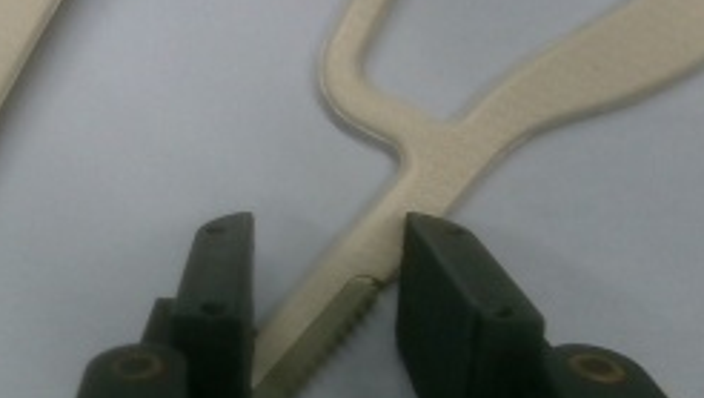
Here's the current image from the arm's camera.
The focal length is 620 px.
The spot at pixel x=465, y=178: less than 200 mm from camera? -> Yes
Give me the range from the camera to the spot at pixel x=470, y=35. (Unit: millimeters) Just the number. -> 117
What depth does the camera see the spot at pixel x=631, y=204 at, in millimeters? Just the number. -> 116
what is distance between the spot at pixel x=542, y=115 and the spot at pixel x=631, y=204
(Unit: millimeters) Just the number. -> 22
